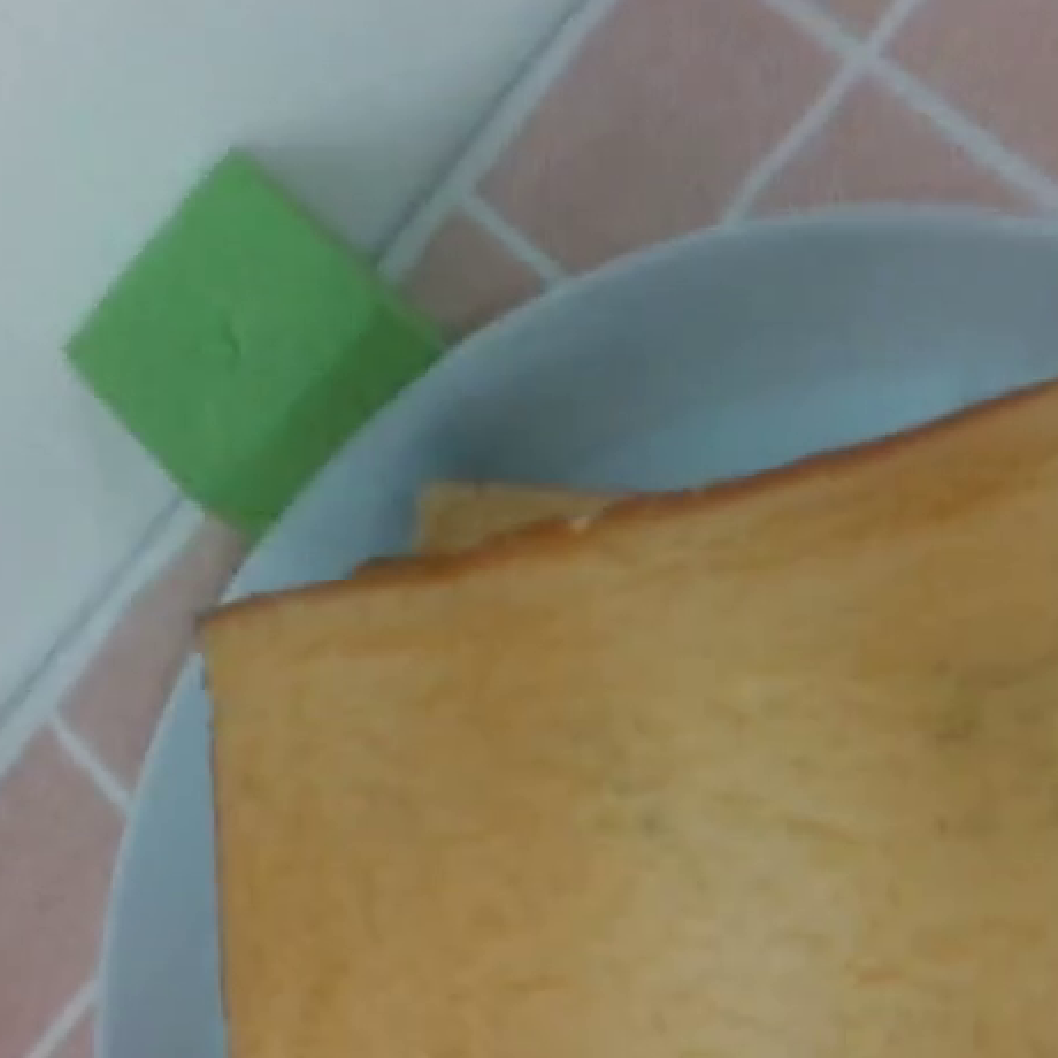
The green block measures 38mm across.
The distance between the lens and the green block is 280mm.
